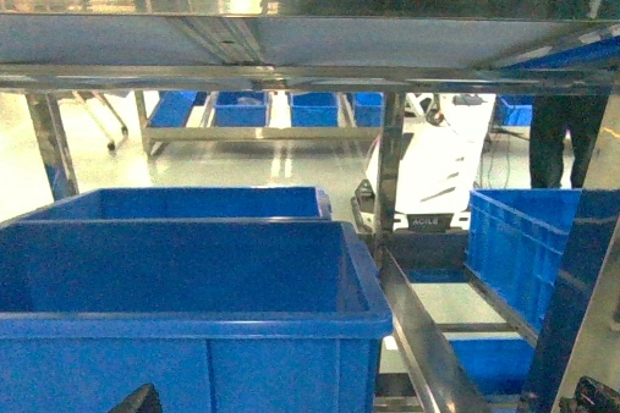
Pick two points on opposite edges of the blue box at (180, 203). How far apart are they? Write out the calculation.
Real span ≈ 49.6 cm
Opposite edges: (51, 204), (329, 202)
Span in pixels = √((329 − 51)² + (204 − 202)²) = 278 px
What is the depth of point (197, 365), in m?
0.374
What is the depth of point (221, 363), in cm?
37.5
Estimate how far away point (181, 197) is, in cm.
99.0
